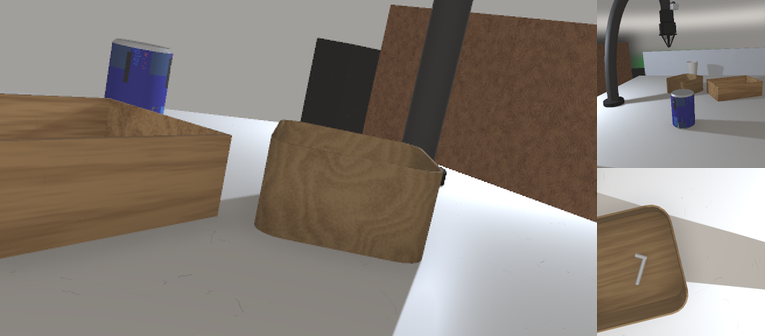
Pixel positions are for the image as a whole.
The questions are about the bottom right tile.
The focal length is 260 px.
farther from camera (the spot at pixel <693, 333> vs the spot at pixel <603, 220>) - The spot at pixel <693, 333>
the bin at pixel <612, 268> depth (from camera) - 15 in
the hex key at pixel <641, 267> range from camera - 15 in
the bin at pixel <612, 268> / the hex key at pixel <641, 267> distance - 2 in
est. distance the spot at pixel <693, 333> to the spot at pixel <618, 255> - 7 in
